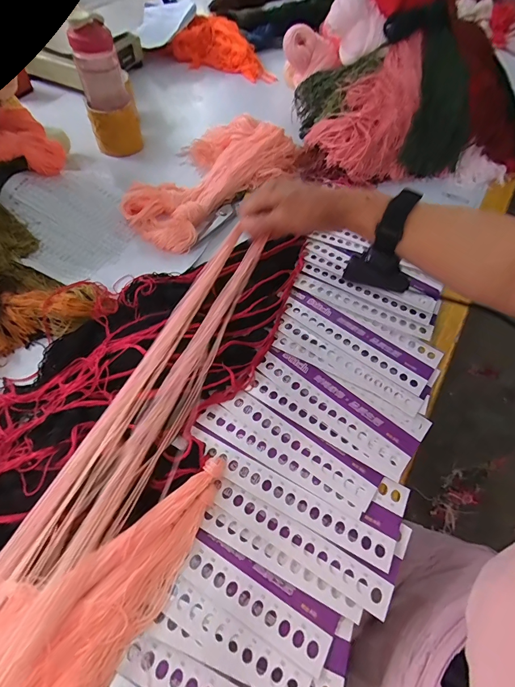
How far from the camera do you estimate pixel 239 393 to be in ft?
1.406

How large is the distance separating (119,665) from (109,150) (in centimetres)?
75.7

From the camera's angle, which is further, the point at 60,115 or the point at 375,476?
the point at 60,115

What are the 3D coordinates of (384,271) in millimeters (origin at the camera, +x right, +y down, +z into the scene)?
(139, -79, 397)

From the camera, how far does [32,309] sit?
1.495 ft

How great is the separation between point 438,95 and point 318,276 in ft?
1.486

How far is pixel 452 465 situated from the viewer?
1.131 metres

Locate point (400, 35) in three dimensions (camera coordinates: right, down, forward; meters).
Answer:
(0.246, -0.528, 0.620)

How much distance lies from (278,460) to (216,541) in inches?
3.87

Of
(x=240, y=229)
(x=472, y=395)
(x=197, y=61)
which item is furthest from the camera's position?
(x=472, y=395)

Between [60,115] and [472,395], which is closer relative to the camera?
[60,115]

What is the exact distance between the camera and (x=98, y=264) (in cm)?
51.9

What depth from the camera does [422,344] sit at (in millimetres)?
478

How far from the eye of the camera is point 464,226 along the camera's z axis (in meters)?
0.341

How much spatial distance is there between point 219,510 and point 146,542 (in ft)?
0.238

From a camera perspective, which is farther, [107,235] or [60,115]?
[60,115]

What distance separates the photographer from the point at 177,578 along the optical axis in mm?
327

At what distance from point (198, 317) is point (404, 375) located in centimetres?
26.2

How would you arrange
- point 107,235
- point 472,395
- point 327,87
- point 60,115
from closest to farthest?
1. point 107,235
2. point 327,87
3. point 60,115
4. point 472,395

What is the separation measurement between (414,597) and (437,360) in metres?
0.267

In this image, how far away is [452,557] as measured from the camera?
41.6 centimetres

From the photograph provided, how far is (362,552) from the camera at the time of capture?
0.339m

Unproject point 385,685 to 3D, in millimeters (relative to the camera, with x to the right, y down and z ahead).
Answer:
(111, 296, 313)
